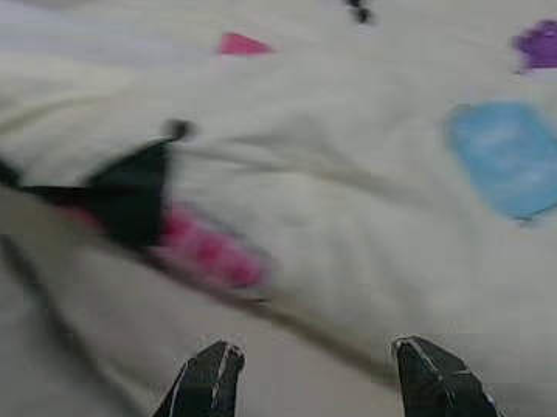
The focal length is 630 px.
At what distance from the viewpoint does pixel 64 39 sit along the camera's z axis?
1.642 feet

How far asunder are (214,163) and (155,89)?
0.08m

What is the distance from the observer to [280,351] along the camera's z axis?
0.42 m

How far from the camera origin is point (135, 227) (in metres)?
0.43

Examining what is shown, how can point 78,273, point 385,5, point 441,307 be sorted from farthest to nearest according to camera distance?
point 385,5 → point 78,273 → point 441,307

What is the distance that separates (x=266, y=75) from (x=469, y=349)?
22.0 centimetres

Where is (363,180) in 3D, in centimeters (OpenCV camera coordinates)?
(5.2, -1.6, 38.8)

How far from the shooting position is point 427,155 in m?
0.40

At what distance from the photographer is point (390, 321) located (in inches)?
14.36

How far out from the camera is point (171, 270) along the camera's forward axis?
442 millimetres

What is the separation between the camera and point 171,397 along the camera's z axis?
89 mm

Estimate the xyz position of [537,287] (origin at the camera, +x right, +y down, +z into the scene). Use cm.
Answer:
(14.3, 4.4, 35.0)

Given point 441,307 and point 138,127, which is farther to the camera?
point 138,127

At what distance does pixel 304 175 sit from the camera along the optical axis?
400 mm

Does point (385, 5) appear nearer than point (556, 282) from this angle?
No

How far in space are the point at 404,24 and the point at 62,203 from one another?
362mm

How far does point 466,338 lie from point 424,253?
0.05 meters

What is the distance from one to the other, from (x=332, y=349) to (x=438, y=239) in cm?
10.4

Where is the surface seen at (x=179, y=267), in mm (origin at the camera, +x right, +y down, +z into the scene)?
(-67, 41, 431)

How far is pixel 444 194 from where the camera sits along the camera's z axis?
1.251 feet

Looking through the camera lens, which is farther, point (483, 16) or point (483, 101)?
point (483, 16)

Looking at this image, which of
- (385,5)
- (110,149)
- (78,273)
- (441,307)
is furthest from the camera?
(385,5)

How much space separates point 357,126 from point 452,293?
12.2 centimetres
